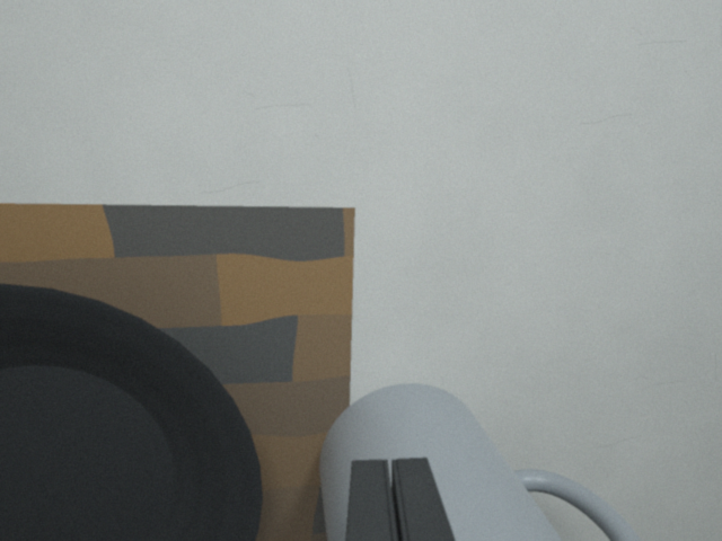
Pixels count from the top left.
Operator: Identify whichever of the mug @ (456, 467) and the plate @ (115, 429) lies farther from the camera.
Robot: The plate.
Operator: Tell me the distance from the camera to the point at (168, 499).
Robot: 23.5 cm.
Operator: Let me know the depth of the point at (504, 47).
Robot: 21.3 cm.
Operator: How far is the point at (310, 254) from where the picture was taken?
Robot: 22.1 cm.
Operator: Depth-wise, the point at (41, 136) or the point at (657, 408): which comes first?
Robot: The point at (41, 136).
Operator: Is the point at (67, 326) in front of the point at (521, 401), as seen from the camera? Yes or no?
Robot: Yes.
